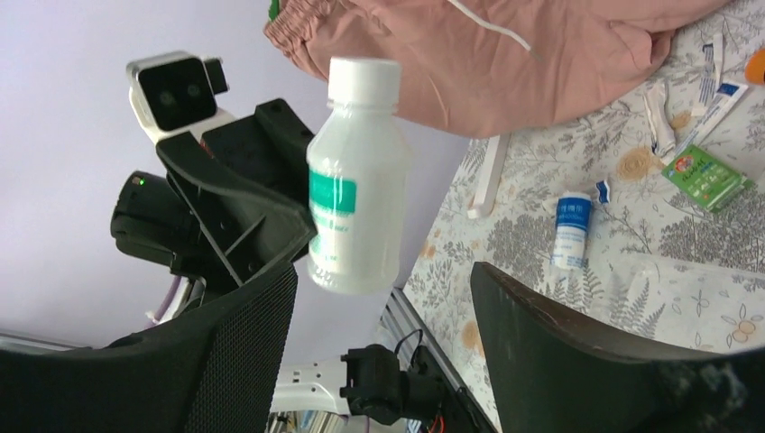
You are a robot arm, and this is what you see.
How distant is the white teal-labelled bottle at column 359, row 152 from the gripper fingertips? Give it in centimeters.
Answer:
4.6 centimeters in a straight line.
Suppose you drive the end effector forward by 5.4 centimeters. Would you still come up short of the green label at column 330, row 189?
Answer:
nope
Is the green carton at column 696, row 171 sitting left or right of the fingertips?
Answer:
For the green carton at column 696, row 171, it's right.
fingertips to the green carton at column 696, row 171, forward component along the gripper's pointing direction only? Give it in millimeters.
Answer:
Still 159 millimeters.
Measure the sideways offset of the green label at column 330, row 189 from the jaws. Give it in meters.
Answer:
Roughly 0.022 meters to the left for the green label at column 330, row 189.
